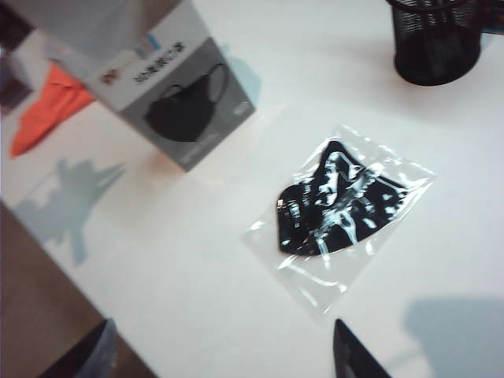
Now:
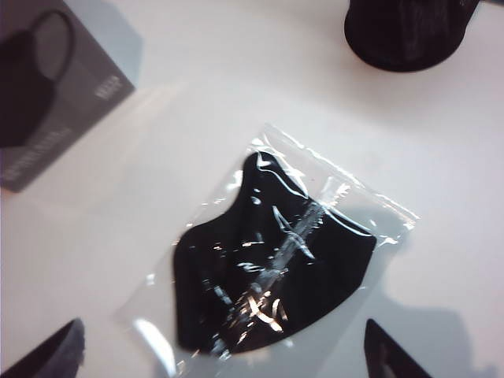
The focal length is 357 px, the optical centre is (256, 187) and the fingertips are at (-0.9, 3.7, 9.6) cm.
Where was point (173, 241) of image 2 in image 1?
[277, 195]
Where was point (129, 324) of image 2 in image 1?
[250, 242]
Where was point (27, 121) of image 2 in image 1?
[199, 126]
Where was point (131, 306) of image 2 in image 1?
[251, 232]
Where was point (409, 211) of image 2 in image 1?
[432, 172]
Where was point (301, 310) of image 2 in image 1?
[355, 232]
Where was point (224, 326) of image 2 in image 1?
[307, 241]
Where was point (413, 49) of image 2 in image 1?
[438, 69]
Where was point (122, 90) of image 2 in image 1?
[248, 109]
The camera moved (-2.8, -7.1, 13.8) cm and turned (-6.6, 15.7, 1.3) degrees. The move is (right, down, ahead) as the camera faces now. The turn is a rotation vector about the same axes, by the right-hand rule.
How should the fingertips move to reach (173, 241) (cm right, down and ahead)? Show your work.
In image 1: (277, 195)
Lens distortion: small
Corrected for the turn = (277, 195) rotated by (6.6, -15.7, -1.3) degrees = (177, 154)
Parallax in y = 154 − 241 = -87 px
Pixels from centre = 154 − 187 = -33 px
Depth = (focal length × move down − pixels from centre × move ahead) ÷ parallax = (357 × (-7.1) − (-33) × 13.8) ÷ (-87) = (-2534.7 − (-455.4)) ÷ (-87) = -2079.3 ÷ (-87) = 23.9 cm
Right of the camera = (x − centre x) × depth ÷ focal length = (173 − 256) × 23.9 ÷ 357 = -5.6 cm
Down from the camera = (y − centre y) × depth ÷ focal length = (241 − 187) × 23.9 ÷ 357 = 3.6 cm
From the fingertips = (right, down, depth) − fingertips = (-5.6, 3.6, 23.9) − (-0.9, 3.7, 9.6) = (-4.7, -0.1, 14.3) cm
Between the fingers? no
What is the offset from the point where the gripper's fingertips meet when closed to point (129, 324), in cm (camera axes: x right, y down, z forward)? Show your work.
In image 1: (250, 242)
Lens distortion: small
Corrected for the turn = (250, 242) rotated by (6.6, -15.7, -1.3) degrees = (151, 203)
Parallax in y = 203 − 324 = -121 px
Pixels from centre = 203 − 187 = 16 px
Depth = (focal length × move down − pixels from centre × move ahead) ÷ parallax = (357 × (-7.1) − 16 × 13.8) ÷ (-121) = (-2534.7 − 220.8) ÷ (-121) = -2755.5 ÷ (-121) = 22.8 cm
Right of the camera = (x − centre x) × depth ÷ focal length = (129 − 256) × 22.8 ÷ 357 = -8.1 cm
Down from the camera = (y − centre y) × depth ÷ focal length = (324 − 187) × 22.8 ÷ 357 = 8.7 cm
From the fingertips = (right, down, depth) − fingertips = (-8.1, 8.7, 22.8) − (-0.9, 3.7, 9.6) = (-7.2, 5.0, 13.2) cm
Between the fingers? no
